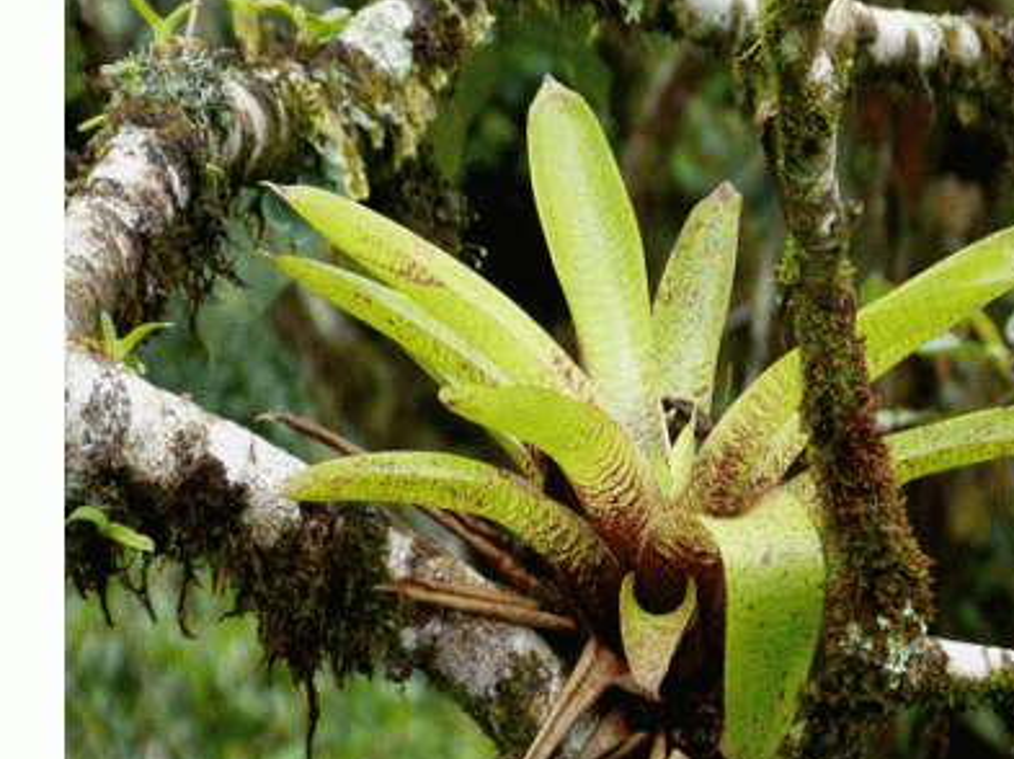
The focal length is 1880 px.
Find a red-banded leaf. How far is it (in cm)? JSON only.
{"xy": [597, 259], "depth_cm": 137.1}
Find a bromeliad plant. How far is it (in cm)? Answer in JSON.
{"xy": [625, 473], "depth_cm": 125.7}
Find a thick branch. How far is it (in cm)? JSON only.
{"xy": [468, 662], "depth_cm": 128.8}
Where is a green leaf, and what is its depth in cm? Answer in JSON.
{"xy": [883, 336], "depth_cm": 126.1}
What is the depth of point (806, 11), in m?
1.070
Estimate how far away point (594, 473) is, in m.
1.244
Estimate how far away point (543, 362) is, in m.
1.307
